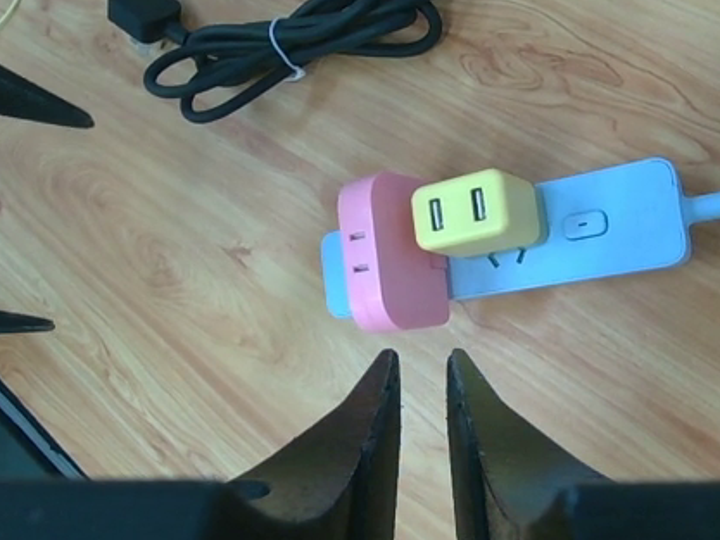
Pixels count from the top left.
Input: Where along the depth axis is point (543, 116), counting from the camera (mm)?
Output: Approximately 307 millimeters.
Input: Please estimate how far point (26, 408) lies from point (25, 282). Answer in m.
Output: Approximately 0.096 meters.
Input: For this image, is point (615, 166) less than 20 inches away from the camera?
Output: Yes.
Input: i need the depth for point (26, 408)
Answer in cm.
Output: Approximately 52.9 centimeters.
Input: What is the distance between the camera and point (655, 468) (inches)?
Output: Approximately 10.8 inches.
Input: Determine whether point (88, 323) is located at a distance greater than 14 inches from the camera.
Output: Yes.
